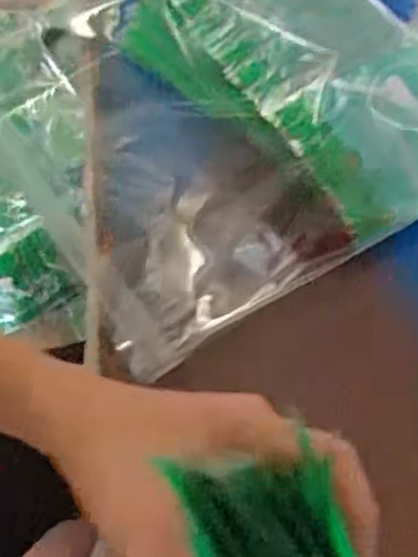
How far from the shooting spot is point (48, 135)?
124.5 centimetres

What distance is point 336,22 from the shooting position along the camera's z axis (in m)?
0.462

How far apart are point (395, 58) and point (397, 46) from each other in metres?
0.012

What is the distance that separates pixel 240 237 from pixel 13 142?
0.948 metres

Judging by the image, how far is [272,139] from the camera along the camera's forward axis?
44.0 cm

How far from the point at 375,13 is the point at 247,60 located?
0.324 ft

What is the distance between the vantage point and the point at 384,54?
454mm

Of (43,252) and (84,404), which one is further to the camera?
(43,252)

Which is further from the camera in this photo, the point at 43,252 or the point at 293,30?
the point at 43,252

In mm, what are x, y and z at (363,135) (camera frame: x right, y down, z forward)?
(97, -91, 437)

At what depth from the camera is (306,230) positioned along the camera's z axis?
43.6cm

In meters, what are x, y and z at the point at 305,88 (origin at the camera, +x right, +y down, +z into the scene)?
(0.062, -0.122, 0.439)

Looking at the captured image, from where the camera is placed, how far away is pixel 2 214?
1209 mm

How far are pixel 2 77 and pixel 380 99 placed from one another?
1086 millimetres

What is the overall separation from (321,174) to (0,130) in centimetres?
100.7

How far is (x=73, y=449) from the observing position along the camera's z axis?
0.325 metres

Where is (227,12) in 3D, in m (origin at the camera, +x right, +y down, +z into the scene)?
(0.013, -0.184, 0.473)

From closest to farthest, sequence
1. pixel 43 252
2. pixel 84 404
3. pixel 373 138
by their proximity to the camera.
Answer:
pixel 84 404 → pixel 373 138 → pixel 43 252

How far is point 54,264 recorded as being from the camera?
45.41 inches

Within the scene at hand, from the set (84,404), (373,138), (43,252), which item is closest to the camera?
(84,404)

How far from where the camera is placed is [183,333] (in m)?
0.406

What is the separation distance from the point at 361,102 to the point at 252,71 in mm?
73

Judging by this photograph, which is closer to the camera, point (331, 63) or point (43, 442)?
point (43, 442)
